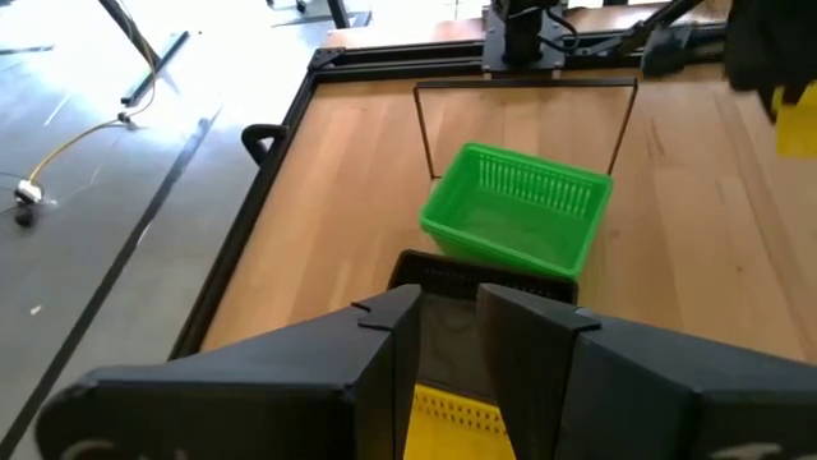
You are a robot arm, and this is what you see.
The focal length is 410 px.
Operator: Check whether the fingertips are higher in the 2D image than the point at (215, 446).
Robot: yes
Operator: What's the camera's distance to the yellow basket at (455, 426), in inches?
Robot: 14
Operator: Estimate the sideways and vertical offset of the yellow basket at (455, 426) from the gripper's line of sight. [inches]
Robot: right: 1 / down: 9
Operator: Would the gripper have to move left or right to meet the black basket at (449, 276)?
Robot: right
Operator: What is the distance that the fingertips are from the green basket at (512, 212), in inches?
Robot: 16
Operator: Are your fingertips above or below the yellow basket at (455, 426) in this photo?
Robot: above
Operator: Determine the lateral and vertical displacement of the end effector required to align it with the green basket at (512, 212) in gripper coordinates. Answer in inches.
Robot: right: 4 / down: 4
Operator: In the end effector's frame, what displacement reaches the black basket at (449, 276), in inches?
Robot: right: 1 / down: 5 / forward: 11
